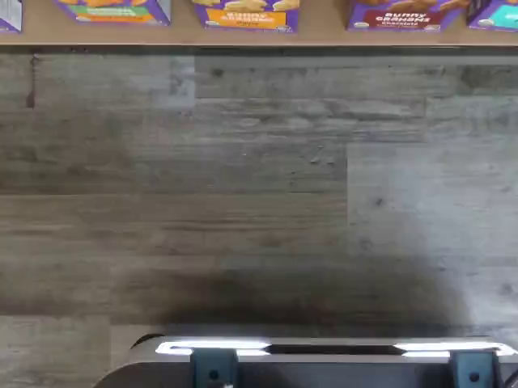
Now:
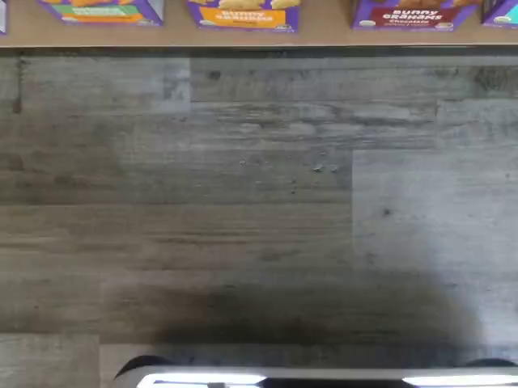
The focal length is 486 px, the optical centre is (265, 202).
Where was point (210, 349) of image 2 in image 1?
[214, 330]
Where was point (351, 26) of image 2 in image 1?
[346, 27]
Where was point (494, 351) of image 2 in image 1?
[480, 330]
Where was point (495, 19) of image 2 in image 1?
[480, 22]
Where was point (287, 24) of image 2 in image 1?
[287, 25]
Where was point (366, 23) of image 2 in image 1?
[360, 24]
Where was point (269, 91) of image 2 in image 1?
[269, 88]
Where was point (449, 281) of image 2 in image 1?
[437, 266]
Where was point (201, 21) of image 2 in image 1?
[206, 21]
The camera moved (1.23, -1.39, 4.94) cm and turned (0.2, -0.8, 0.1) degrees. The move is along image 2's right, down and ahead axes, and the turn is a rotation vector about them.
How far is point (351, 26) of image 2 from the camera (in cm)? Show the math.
Same point in image 1: (346, 27)
Lens distortion: small
Without the rotation = (346, 27) rotated by (-0.2, 0.8, -0.1) degrees = (353, 28)
Shift in x = 353 - 351 = 2 px, too small to triangulate
Estimated depth ≈ 66.7 cm
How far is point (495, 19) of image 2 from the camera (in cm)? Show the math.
Same point in image 1: (480, 22)
Lens distortion: small
Without the rotation = (480, 22) rotated by (-0.2, 0.8, -0.1) degrees = (488, 22)
Shift in x = 488 - 495 = -7 px, too small to triangulate
Estimated depth ≈ 64.0 cm
